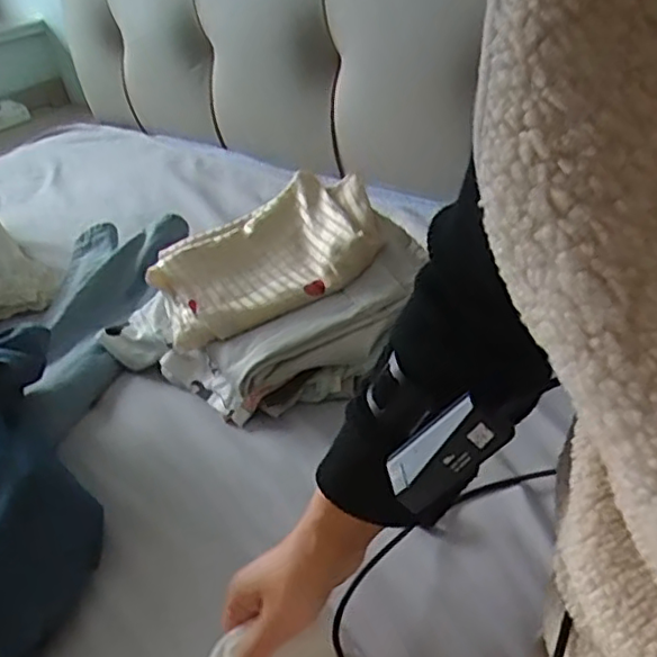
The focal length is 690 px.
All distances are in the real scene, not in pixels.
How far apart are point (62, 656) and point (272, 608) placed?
207mm

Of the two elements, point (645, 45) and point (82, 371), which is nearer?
point (645, 45)

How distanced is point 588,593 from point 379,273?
506 millimetres

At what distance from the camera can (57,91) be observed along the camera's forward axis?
2352mm

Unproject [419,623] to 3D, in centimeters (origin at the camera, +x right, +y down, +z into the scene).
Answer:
(6.8, 22.3, 52.3)

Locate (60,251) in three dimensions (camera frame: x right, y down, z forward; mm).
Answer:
(-454, -131, 1177)

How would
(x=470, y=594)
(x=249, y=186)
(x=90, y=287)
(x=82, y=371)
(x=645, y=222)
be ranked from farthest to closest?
(x=249, y=186) > (x=90, y=287) > (x=82, y=371) > (x=470, y=594) > (x=645, y=222)

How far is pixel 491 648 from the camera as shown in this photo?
0.51 metres

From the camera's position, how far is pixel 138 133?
1.56 metres

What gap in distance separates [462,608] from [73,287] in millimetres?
728

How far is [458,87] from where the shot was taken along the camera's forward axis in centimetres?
103.6

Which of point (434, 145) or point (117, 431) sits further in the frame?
point (434, 145)

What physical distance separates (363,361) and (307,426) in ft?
0.30

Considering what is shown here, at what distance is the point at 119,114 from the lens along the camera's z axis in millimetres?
1622

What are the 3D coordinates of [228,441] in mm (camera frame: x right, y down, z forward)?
(-103, 117, 719)

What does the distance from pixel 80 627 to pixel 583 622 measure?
0.42 m

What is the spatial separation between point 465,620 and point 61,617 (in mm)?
324

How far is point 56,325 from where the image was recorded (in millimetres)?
921

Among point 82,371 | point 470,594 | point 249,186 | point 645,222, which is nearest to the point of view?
point 645,222

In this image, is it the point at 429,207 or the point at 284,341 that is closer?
the point at 284,341

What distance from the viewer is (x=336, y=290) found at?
29.73 inches

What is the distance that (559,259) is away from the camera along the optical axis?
17.2 centimetres

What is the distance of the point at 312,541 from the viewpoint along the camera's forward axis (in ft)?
1.44
